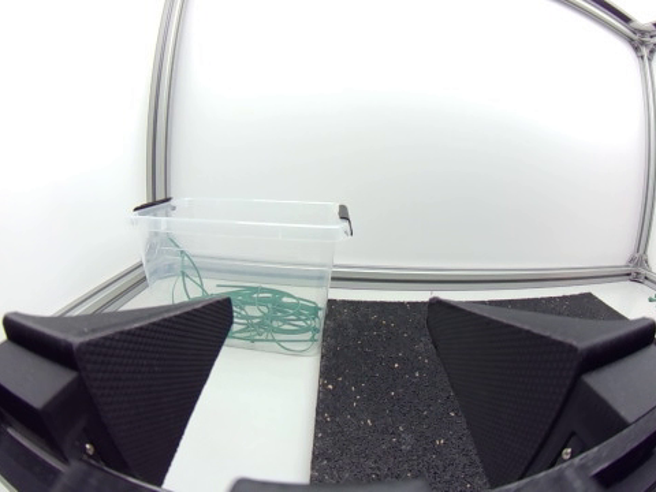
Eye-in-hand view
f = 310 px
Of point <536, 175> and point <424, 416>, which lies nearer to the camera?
point <424, 416>
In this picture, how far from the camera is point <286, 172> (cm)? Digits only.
60.6
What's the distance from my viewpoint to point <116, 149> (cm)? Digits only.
44.8
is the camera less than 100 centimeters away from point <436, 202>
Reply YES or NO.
YES
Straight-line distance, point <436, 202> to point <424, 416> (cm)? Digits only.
45.2
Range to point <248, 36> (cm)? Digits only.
52.7
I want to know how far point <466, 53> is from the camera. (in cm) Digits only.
52.1
